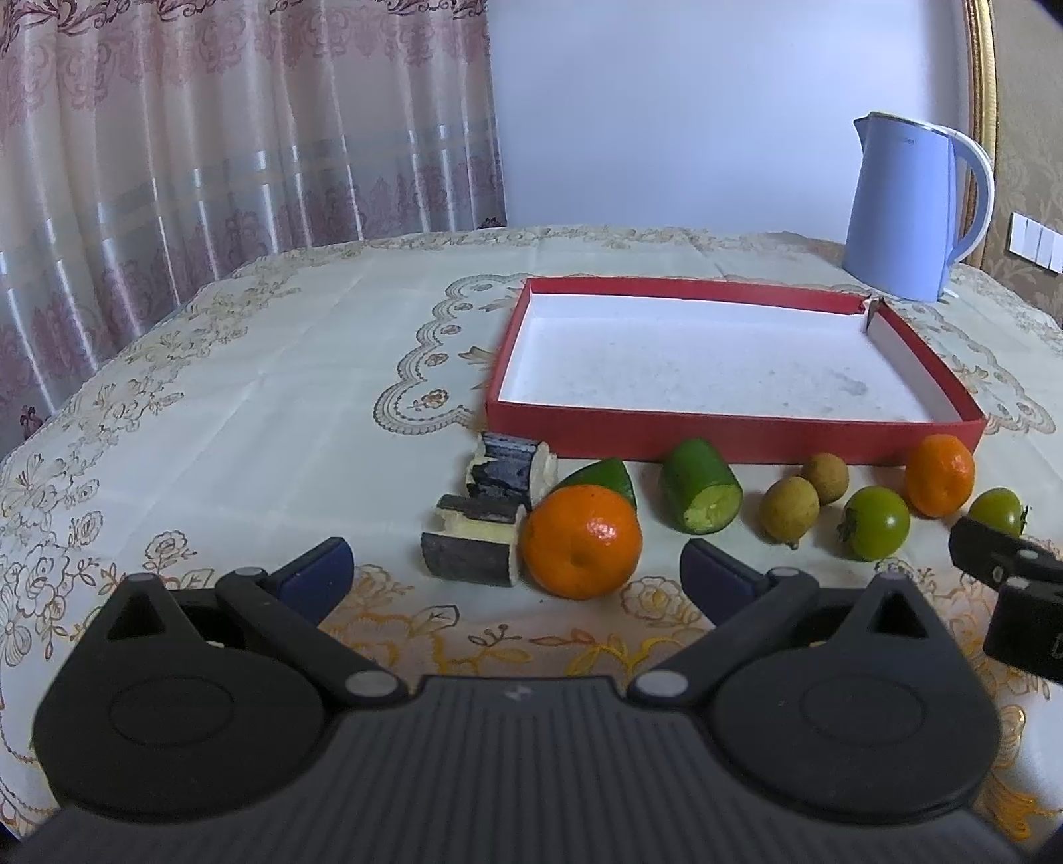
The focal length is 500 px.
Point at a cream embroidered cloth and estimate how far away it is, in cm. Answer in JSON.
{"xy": [307, 403], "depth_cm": 31.7}
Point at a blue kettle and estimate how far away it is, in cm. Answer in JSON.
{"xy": [902, 247], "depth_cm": 43.4}
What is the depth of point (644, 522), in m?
0.216
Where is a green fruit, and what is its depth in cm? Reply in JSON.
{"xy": [876, 523], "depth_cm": 17.0}
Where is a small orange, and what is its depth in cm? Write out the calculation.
Location: (581, 541)
Edge pixels: (524, 560), (638, 522)
Size in the image = sqrt((638 - 524)^2 + (560 - 522)^2) = 120 px
Physical size: about 4.3 cm
Distance = focal length * physical size / size in the image = 500 * 4.3 / 120 = 17.9 cm
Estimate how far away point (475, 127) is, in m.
1.192
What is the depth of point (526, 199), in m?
1.286
